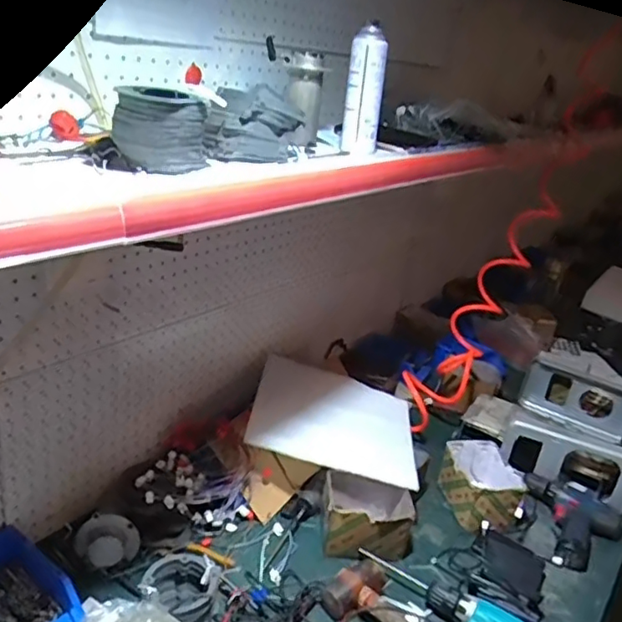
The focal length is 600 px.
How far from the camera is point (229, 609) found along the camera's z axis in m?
0.831

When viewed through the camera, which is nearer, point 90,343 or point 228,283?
point 90,343

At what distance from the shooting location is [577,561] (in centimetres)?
106.2

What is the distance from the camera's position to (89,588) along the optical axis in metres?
0.898

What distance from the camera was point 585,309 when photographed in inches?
89.09

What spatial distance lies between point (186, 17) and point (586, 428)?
1.303 meters

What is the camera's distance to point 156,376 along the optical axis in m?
1.037

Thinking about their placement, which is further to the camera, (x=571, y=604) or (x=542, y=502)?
(x=542, y=502)

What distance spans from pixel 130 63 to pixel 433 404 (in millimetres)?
985

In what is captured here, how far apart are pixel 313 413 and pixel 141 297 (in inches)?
16.54

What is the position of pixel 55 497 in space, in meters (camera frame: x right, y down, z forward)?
(-0.402, 0.293, 0.951)

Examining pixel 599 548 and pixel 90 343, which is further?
pixel 599 548

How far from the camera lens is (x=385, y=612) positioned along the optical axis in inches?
34.18

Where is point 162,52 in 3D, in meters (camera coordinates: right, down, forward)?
(-0.202, -0.353, 0.823)

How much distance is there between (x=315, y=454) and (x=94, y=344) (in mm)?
426

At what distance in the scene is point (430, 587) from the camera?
0.958 metres

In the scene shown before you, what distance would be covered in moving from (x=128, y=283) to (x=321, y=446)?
45.7 centimetres

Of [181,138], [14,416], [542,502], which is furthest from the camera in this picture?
[542,502]

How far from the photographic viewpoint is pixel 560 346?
198.0 cm

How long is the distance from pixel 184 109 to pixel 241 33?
37.9cm

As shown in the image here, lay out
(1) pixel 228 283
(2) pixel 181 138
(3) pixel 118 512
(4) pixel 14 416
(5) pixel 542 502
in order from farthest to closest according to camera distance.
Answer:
(5) pixel 542 502
(1) pixel 228 283
(3) pixel 118 512
(4) pixel 14 416
(2) pixel 181 138

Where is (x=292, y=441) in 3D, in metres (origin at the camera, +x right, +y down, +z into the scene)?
(-0.034, 0.239, 1.105)

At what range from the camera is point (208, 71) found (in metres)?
0.897
